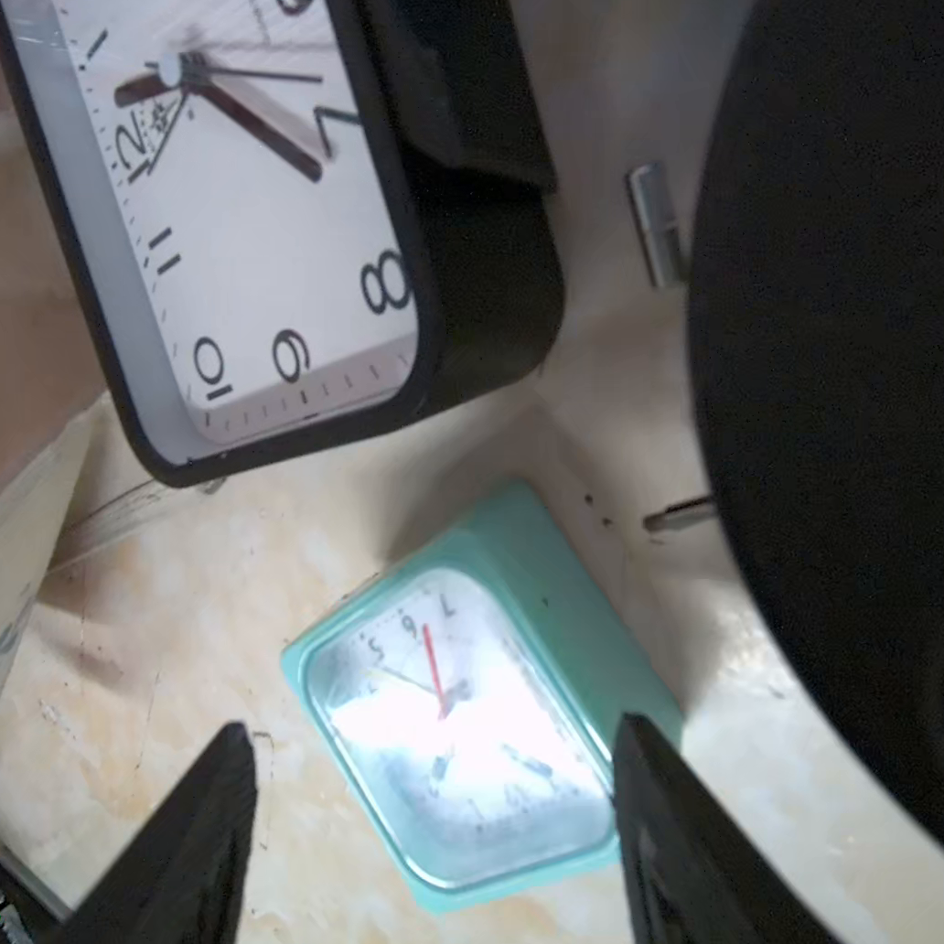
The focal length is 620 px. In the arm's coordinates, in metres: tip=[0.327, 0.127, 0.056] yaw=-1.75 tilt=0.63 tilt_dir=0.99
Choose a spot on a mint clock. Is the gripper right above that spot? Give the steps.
Mint clock: at (469, 712)
Going straight down, the gripper lands at: (481, 702)
Error right in the image ≈ -0.003 m
Error up in the image ≈ -0.003 m
Image right, in the arm's axes = (cos(yaw), sin(yaw)) = (cos(-1.75), sin(-1.75)) = (-0.178, -0.984)
Image up, in the arm's axes = (-sin(yaw), cos(yaw)) = (0.984, -0.178)
Move = error right × image right + error up × image up = -0.003 × (-0.178, -0.984) + (-0.003) × (0.984, -0.178) = (-0.002, 0.003) m
New position = tip + move = (0.327, 0.127) + (-0.002, 0.003) = (0.325, 0.130) m
Length of the move = √((-0.002)² + 0.003²) = 0.004 m
Lined up (within 0.02 m)? 0.004 < 0.02, so yes
